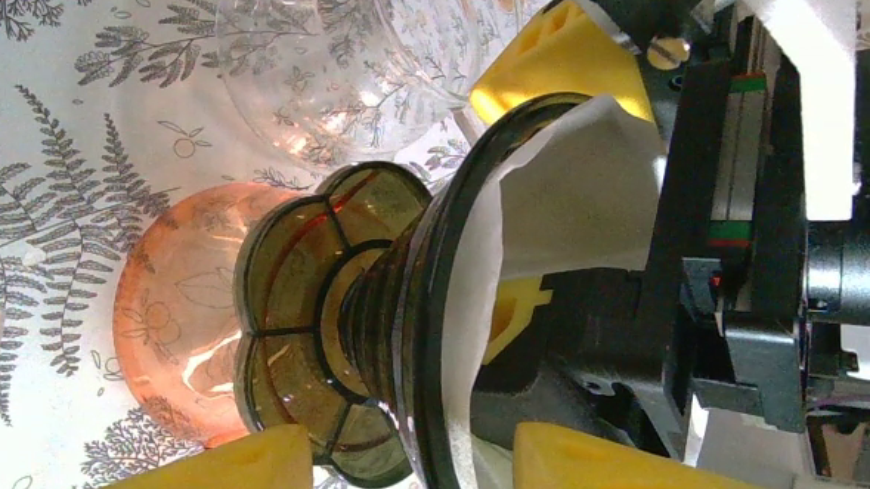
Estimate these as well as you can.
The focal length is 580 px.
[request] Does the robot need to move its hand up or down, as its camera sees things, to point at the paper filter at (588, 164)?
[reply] Up.
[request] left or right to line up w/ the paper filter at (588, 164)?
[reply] Right.
